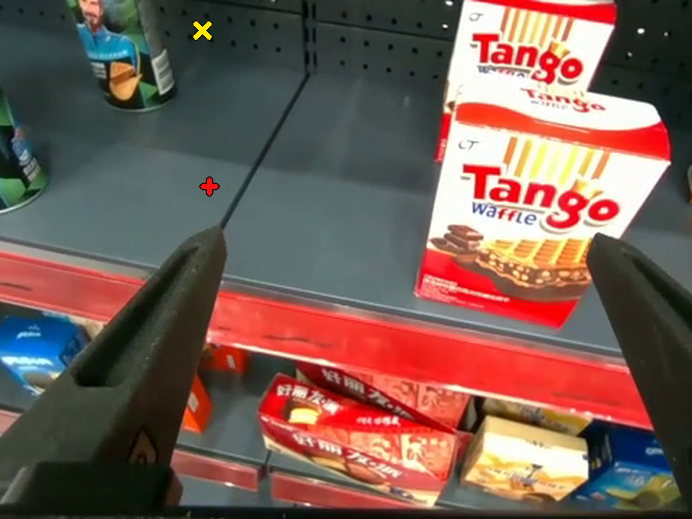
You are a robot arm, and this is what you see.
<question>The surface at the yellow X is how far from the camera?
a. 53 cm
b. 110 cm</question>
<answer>a</answer>
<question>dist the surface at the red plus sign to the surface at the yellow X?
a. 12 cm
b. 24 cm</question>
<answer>b</answer>
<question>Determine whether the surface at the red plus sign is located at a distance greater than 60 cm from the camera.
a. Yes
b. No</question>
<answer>b</answer>
